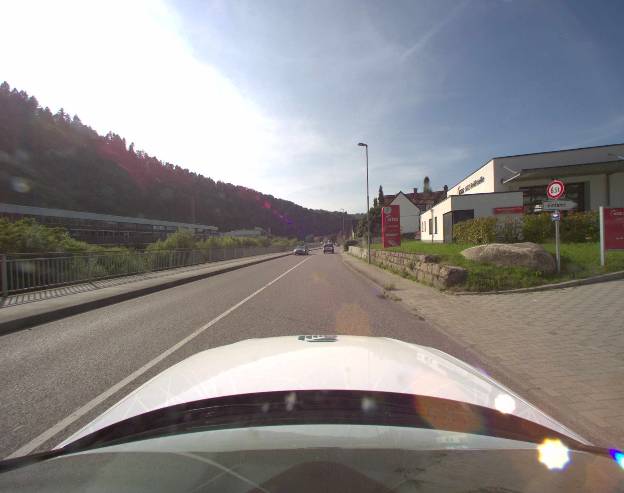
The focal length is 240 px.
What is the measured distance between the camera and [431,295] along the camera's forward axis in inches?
257

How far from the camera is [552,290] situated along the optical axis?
548cm

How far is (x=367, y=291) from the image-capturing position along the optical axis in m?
7.92

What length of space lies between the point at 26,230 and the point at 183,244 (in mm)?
26553

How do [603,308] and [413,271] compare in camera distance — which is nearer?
[603,308]

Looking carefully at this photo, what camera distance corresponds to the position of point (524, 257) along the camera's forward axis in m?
6.35

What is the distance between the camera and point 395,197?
43709 mm

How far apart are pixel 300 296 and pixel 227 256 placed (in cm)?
1656

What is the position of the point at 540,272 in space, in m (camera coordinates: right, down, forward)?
(5.85, 0.65, 6.12)

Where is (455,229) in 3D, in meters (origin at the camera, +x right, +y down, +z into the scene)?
(8.54, -1.00, 14.14)

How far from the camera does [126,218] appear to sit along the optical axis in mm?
67606

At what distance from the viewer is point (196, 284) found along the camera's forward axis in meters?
9.90

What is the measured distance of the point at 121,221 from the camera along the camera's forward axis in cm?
6594

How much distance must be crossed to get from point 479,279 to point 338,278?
5.68m

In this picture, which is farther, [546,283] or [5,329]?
[546,283]

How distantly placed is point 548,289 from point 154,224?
9193 cm

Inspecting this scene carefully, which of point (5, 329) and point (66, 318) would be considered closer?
point (5, 329)

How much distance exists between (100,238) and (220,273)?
219 feet

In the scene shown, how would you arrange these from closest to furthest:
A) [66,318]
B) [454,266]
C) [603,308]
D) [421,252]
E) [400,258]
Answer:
[603,308], [66,318], [454,266], [421,252], [400,258]

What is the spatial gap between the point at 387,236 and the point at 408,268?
781 cm

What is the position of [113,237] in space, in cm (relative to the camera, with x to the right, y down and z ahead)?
(-5220, -238, 6403)

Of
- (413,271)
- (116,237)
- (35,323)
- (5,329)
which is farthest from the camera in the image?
(116,237)

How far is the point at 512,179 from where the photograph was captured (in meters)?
16.3
